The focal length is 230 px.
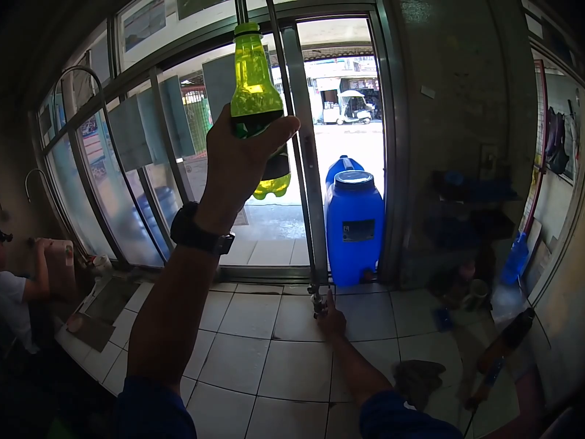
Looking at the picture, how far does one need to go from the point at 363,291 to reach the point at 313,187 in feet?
1.421

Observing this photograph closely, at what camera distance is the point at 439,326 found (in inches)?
21.23

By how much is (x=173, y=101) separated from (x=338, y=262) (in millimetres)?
786

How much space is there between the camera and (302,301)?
790 mm

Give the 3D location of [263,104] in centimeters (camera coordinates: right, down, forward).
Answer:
(-2.9, -11.6, 20.4)

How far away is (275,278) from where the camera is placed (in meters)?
0.895

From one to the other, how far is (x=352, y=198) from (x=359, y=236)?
12.3 centimetres

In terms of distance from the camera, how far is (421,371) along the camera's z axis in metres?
0.438

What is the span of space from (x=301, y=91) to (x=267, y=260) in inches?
28.97

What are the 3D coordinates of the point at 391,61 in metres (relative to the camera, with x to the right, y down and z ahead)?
(0.259, -0.407, 0.431)

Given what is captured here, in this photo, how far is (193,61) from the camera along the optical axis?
541 mm

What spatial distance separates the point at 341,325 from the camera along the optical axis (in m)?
0.615

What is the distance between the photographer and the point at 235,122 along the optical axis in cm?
20.6

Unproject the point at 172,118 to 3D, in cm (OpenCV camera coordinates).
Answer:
(-39.8, -33.8, 61.6)

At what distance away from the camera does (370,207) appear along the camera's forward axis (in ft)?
2.102

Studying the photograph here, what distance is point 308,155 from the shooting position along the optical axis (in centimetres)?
64.3
